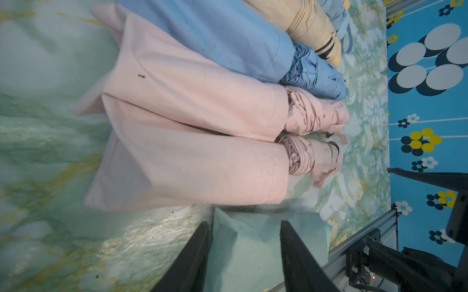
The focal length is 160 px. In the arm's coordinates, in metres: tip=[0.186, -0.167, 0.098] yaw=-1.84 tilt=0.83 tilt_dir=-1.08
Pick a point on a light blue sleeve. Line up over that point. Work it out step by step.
Light blue sleeve: pixel (220, 28)
Spot straight below the gripper: (202, 206)
Gap right in the image ≈ 0.013 m
Gap up in the image ≈ 0.147 m
Image right, in the arm's axes = (cos(yaw), sin(yaw)) = (cos(-1.84), sin(-1.84)) = (-0.266, -0.964)
Image up, in the arm's axes = (-sin(yaw), cos(yaw)) = (0.964, -0.266)
Move = gap right × image right + gap up × image up = 0.013 × (-0.266, -0.964) + 0.147 × (0.964, -0.266) = (0.138, -0.052) m
Goal = tip + move = (0.186, -0.167) + (0.138, -0.052) = (0.324, -0.219) m
Distance to move = √(0.138² + (-0.052)²) = 0.147 m
Lined up already (within 0.02 m)? 0.147 ≥ 0.02, so no
